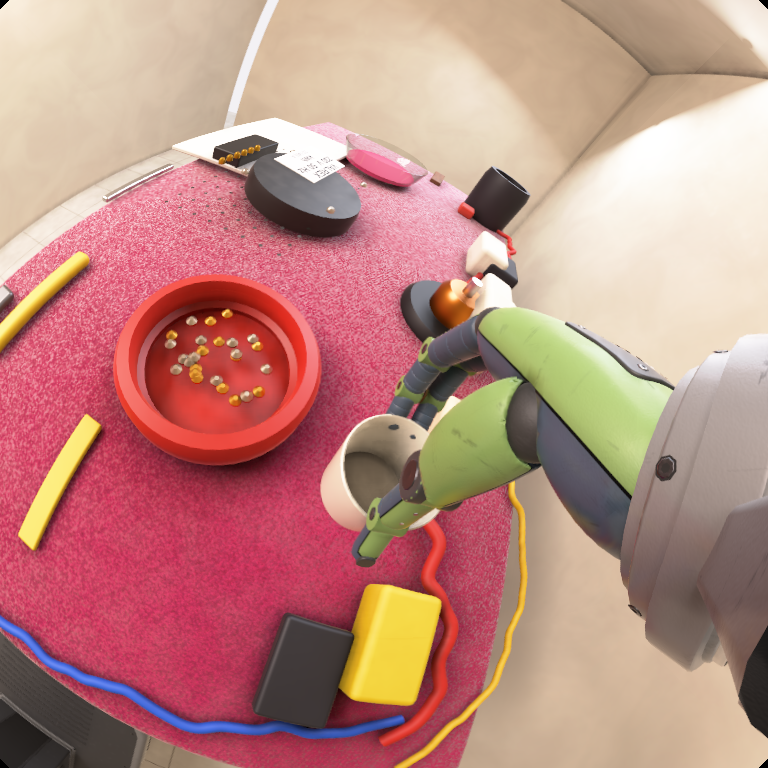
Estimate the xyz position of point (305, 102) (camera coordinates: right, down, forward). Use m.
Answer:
(-0.671, -2.406, 1.969)

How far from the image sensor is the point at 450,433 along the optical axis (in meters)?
0.092

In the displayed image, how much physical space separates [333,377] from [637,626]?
2.851 feet

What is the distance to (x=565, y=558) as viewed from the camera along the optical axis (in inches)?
29.60

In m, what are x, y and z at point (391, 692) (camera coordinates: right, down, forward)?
(0.008, 0.316, 0.224)

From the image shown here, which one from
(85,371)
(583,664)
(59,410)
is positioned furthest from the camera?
(583,664)

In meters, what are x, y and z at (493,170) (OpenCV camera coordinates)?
(0.426, -0.831, 1.019)

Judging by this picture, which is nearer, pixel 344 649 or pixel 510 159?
pixel 344 649

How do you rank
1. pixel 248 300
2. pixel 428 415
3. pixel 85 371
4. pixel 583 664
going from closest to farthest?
1. pixel 428 415
2. pixel 85 371
3. pixel 248 300
4. pixel 583 664

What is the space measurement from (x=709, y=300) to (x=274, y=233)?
1.205m

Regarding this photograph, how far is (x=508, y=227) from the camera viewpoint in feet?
8.072

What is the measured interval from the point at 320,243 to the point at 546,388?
2.148ft

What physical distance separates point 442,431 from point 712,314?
3.543 feet

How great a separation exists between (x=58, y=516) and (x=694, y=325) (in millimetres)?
1400

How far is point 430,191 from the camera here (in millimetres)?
1122

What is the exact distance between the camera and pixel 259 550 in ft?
1.010

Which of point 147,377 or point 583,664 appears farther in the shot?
point 583,664

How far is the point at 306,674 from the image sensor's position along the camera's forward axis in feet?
0.754

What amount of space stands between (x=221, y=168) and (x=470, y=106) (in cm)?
220.8

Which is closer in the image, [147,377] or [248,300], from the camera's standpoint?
[147,377]

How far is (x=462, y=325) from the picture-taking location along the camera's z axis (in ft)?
0.462

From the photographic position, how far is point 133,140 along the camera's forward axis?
1.369 metres

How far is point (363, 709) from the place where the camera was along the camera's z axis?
0.795 feet
